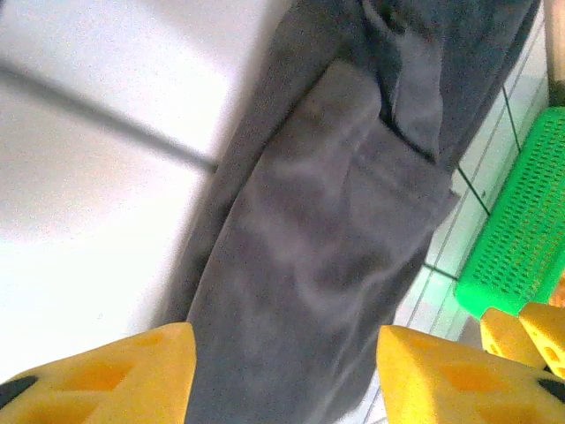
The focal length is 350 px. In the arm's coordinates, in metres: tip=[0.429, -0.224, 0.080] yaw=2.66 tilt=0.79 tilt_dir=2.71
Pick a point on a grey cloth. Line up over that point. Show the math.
Grey cloth: at (327, 203)
Spot straight below the gripper: (160, 249)
Gap right in the image ≈ 0.073 m
Gap up in the image ≈ 0.004 m
Image right, in the arm's axes = (cos(yaw), sin(yaw)) = (cos(2.66), sin(2.66)) = (-0.886, 0.463)
Image up, in the arm's axes = (-sin(yaw), cos(yaw)) = (-0.463, -0.886)
Move = gap right * image right + gap up * image up = 0.073 * (-0.886, 0.463) + 0.004 * (-0.463, -0.886) = (-0.067, 0.030) m
Goal = tip + move = (0.429, -0.224) + (-0.067, 0.030) = (0.362, -0.194) m
Distance to move = sqrt((-0.067)^2 + 0.030^2) = 0.073 m
Lined up before the move (within 0.02 m)? 0.073 >= 0.02, so no
